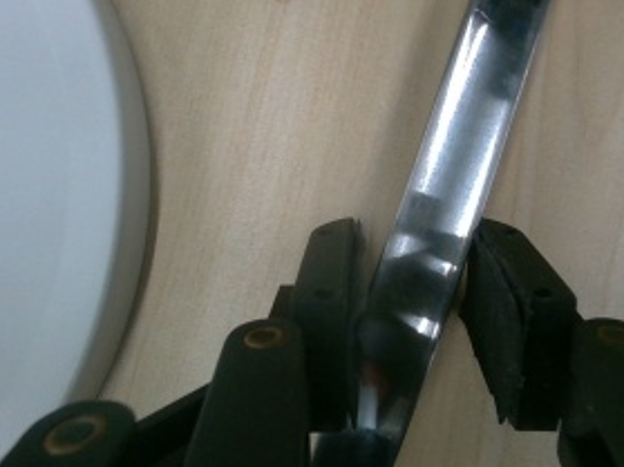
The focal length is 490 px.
Q1. Say how far the rod at (441,184) is from point (558,173).
(a) 43 mm (b) 25 mm
A1. a

Q2. Depth check: which is nearer the camera, point (558,173) or the rod at (441,184)?
(a) point (558,173) (b) the rod at (441,184)
A2. b

Q3. From the camera, how far is point (320,45)?
(a) 219 mm (b) 120 mm (c) 401 mm
A3. b

Q4. For this image, determine the depth of point (256,27).
(a) 122 mm (b) 267 mm (c) 587 mm
A4. a

Q5. Where along the depth axis is point (305,195), counting from the camera?
(a) 262 mm (b) 79 mm (c) 118 mm (d) 176 mm
A5. c

